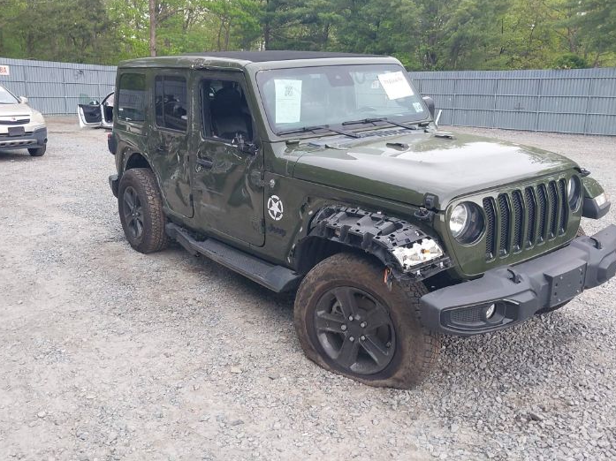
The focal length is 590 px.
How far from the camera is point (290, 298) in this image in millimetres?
5097

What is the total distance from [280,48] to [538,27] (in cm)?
1746

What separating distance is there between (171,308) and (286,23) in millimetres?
35704

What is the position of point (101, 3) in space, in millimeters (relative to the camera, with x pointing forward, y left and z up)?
(34572, 12285, 13519)

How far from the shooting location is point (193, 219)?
521 centimetres

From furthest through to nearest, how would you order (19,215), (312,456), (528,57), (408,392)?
(528,57), (19,215), (408,392), (312,456)

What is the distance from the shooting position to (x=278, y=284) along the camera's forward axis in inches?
164

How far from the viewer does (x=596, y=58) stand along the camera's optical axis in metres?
39.2

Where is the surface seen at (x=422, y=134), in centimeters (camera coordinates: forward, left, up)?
(458, -89, 74)

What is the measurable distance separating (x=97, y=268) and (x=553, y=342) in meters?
4.19

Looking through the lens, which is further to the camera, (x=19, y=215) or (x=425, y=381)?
(x=19, y=215)

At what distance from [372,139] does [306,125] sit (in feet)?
1.63

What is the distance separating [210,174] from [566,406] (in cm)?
301

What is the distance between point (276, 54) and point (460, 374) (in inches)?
113

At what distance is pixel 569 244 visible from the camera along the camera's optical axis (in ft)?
12.8

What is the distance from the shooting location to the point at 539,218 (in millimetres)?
3632

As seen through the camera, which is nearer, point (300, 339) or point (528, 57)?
point (300, 339)

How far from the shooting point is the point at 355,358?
3703mm

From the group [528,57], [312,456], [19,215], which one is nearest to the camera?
[312,456]

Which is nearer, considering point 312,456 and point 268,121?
point 312,456

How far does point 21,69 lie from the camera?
22831mm

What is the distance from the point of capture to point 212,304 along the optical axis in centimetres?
498

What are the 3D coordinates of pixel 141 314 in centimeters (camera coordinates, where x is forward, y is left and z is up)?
(478, 135, -68)
